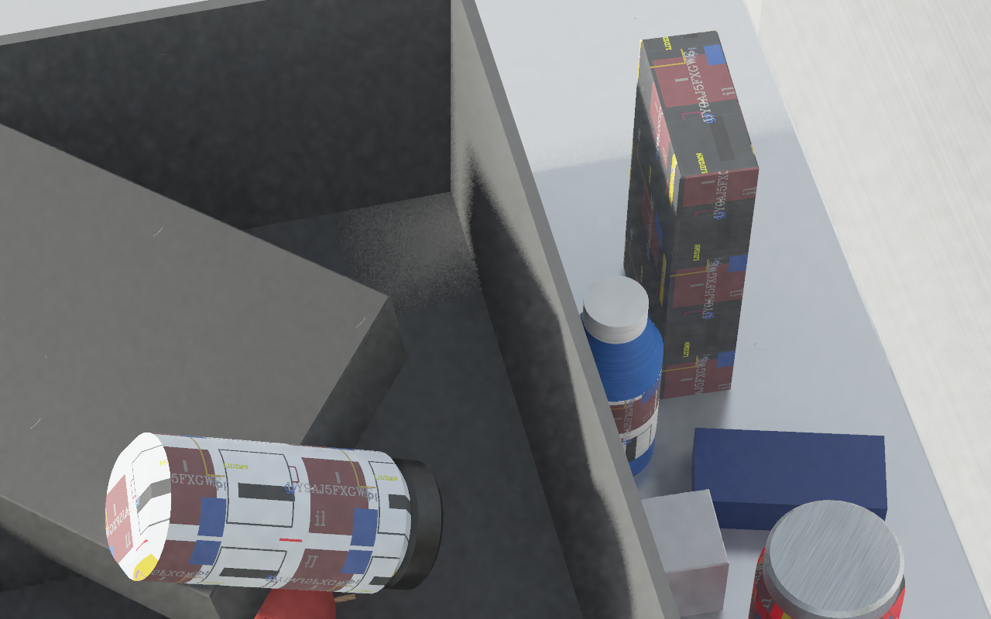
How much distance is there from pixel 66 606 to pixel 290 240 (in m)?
0.24

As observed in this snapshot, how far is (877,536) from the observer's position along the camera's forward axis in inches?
48.92

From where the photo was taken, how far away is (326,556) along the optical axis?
1.20 meters

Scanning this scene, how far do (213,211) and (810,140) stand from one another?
34.57 inches

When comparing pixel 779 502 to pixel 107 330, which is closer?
pixel 107 330

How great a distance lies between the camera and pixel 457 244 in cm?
150.2

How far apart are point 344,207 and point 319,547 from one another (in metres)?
0.35

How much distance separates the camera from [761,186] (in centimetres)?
153.2

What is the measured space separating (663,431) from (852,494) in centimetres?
10.4

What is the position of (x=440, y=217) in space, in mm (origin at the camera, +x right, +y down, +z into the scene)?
(-28, -48, 1512)

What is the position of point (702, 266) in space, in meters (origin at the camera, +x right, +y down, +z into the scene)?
(0.097, -0.020, 1.365)

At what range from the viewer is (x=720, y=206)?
4.368ft

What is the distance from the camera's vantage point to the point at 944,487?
2089mm

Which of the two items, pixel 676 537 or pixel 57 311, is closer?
pixel 57 311

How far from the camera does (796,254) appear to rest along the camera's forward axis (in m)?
1.50

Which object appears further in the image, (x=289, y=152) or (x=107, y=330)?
(x=289, y=152)

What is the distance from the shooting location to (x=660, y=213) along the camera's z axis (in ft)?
4.49
